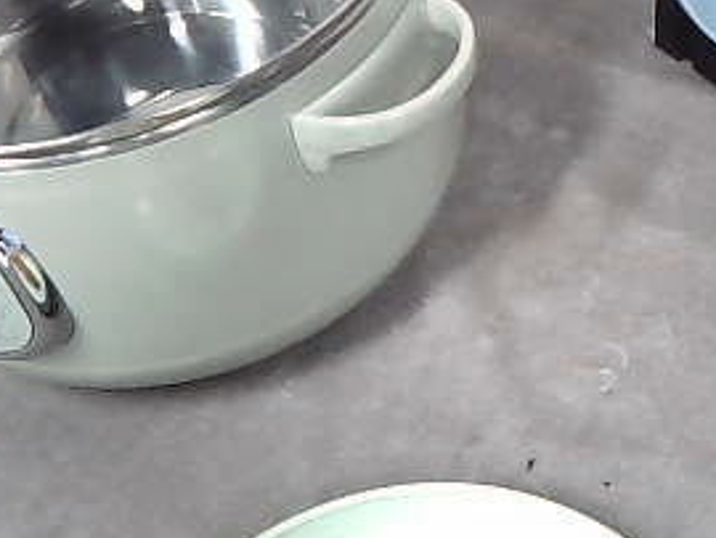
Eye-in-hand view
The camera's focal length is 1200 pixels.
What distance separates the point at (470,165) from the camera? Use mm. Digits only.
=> 525
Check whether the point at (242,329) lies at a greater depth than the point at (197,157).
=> Yes
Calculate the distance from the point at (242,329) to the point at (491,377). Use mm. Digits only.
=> 95
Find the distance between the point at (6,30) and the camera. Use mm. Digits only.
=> 528
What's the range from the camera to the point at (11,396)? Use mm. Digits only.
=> 485
